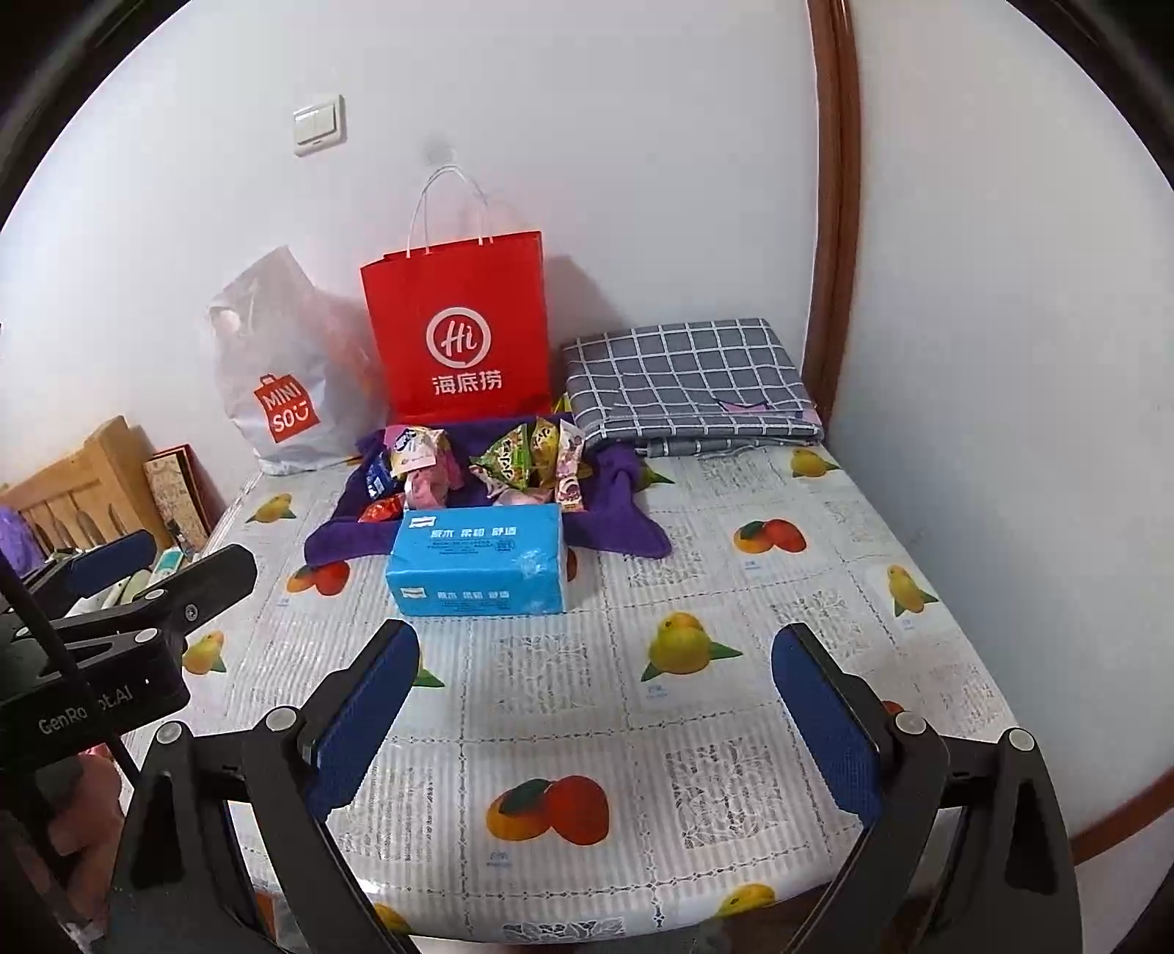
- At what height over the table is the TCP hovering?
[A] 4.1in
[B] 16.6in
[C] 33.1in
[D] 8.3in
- [D] 8.3in
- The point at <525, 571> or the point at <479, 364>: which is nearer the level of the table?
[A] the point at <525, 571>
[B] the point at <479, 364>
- [A] the point at <525, 571>
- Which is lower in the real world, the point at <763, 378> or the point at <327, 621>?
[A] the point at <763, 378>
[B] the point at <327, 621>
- [B] the point at <327, 621>
